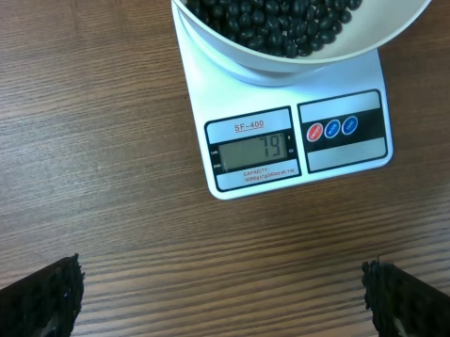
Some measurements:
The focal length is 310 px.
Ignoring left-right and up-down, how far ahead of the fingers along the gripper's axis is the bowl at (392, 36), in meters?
0.097
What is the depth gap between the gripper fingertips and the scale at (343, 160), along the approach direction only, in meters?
0.150
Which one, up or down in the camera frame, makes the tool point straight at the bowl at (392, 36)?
up
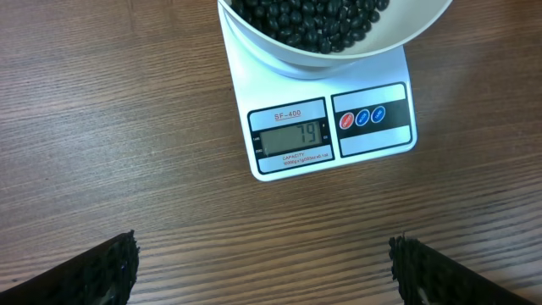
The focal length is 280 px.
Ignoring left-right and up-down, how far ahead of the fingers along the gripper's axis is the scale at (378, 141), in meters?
0.152
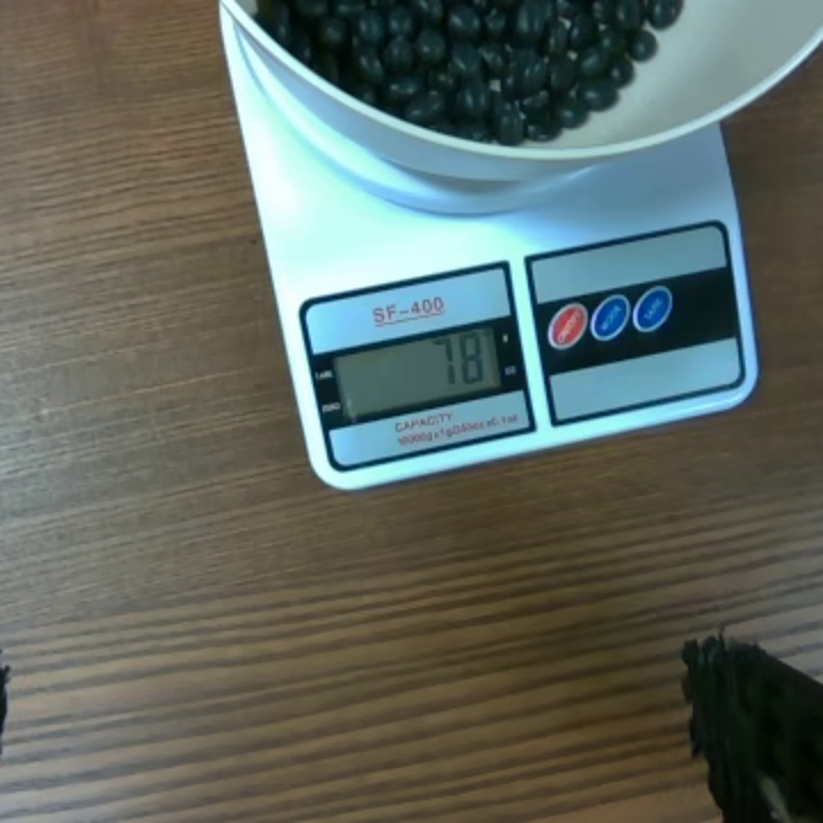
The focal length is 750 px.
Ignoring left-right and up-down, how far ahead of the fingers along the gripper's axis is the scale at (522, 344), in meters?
0.153
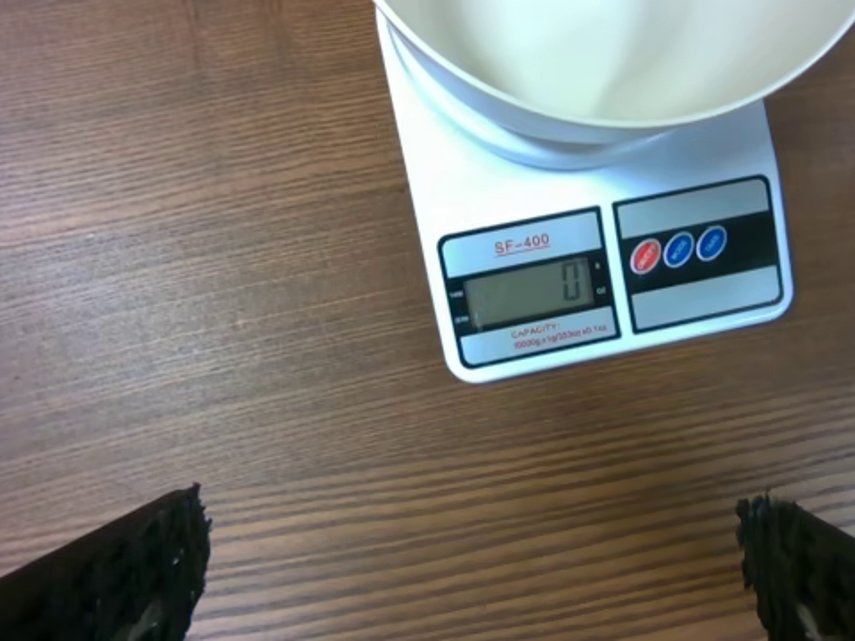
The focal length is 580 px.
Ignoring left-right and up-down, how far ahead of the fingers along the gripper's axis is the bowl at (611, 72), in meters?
0.168
